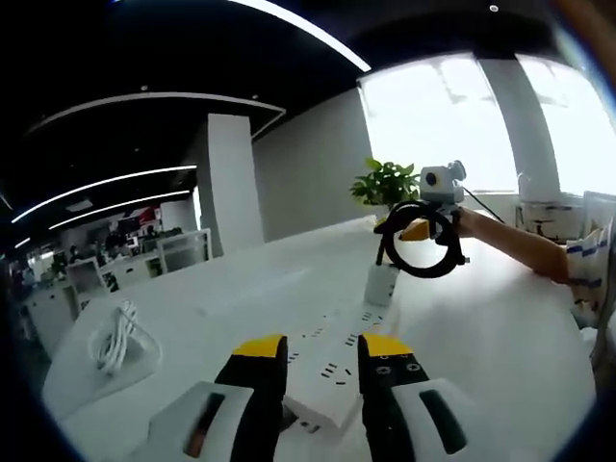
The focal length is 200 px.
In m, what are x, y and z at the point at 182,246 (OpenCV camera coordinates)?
(-0.990, 0.040, 1.260)

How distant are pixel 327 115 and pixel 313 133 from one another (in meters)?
0.360

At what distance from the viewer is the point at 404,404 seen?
0.148 ft

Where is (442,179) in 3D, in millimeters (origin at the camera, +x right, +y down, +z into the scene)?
(206, -102, 278)

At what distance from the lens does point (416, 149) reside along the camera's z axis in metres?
1.933

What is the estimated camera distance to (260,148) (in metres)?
3.466

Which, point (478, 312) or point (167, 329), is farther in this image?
point (167, 329)

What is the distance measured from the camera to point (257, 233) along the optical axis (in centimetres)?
294.0

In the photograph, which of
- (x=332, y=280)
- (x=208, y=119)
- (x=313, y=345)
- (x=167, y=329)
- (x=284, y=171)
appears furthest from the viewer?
(x=284, y=171)

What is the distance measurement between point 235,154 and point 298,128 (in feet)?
3.496

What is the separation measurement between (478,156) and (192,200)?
566.5 centimetres

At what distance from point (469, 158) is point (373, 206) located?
5.188 feet

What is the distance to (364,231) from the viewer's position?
1028mm

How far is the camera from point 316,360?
170 mm

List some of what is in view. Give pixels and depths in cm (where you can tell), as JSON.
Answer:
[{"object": "white power strip", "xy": [332, 371], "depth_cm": 15.5}, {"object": "green plant", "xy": [385, 183], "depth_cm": 90.0}, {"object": "white desk", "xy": [481, 355]}, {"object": "small white pot", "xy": [382, 211], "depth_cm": 95.1}, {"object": "coiled white charger cable", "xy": [117, 337]}]

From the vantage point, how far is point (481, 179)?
153.4 cm

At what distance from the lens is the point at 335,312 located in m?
0.251
